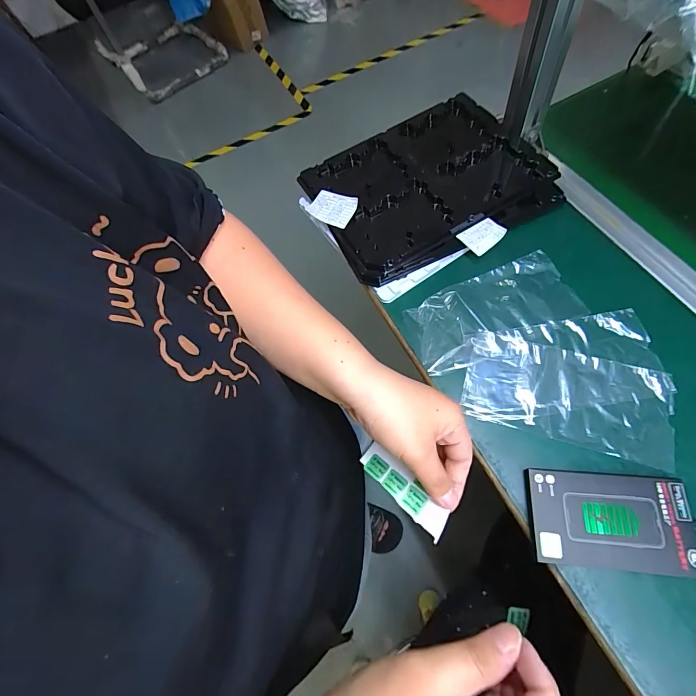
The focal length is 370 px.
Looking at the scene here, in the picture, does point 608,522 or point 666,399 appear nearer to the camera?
point 608,522

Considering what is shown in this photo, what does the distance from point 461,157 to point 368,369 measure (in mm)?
400

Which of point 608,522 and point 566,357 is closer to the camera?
point 608,522

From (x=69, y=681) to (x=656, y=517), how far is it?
1.340ft

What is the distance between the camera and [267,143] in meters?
1.837

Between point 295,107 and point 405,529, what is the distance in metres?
2.030

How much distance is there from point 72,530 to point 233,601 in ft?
0.285

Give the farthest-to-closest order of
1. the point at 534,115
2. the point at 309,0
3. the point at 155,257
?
the point at 309,0 → the point at 534,115 → the point at 155,257

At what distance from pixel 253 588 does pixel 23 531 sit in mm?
116

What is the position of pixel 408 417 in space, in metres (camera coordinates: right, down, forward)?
(0.043, 0.046, 0.260)

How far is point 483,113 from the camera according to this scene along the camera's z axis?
51.0cm

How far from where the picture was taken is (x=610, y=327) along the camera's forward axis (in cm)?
40.5

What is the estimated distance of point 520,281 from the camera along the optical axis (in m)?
0.443

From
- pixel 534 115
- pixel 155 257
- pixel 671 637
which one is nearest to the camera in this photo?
pixel 155 257

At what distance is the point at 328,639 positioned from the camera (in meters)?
0.309

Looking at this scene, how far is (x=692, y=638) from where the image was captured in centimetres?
29.9

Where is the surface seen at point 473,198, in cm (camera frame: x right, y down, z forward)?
(17.1, -20.3, 47.9)

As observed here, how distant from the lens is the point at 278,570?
0.233 metres

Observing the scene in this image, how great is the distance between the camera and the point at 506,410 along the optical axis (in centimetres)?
39.1

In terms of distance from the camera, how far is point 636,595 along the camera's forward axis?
315 millimetres

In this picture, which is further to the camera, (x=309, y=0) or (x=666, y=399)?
(x=309, y=0)

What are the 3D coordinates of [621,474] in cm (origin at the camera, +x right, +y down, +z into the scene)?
(25.9, 11.7, 34.4)

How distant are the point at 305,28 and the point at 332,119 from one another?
81.8 cm
